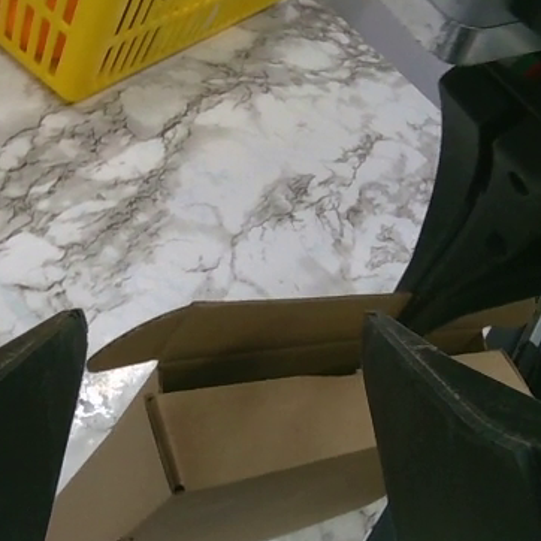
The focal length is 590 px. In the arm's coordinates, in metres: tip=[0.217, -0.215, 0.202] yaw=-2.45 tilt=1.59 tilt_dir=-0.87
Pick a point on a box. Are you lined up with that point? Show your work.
Box: pixel (244, 444)
Spot straight below the gripper: (174, 384)
Gap right in the picture ≈ 0.026 m
Gap up in the picture ≈ -0.011 m
Picture right, in the arm's axes = (cos(yaw), sin(yaw)) = (cos(-2.45), sin(-2.45)) = (-0.770, -0.638)
Picture up, in the arm's axes = (-sin(yaw), cos(yaw)) = (0.638, -0.770)
Move = gap right × picture right + gap up × picture up = 0.026 × (-0.770, -0.638) + (-0.011) × (0.638, -0.770) = (-0.027, -0.008) m
New position = tip + move = (0.217, -0.215) + (-0.027, -0.008) = (0.190, -0.223) m
Length of the move = √((-0.027)² + (-0.008)²) = 0.028 m
Lined up (within 0.02 m)? 0.028 ≥ 0.02, so no
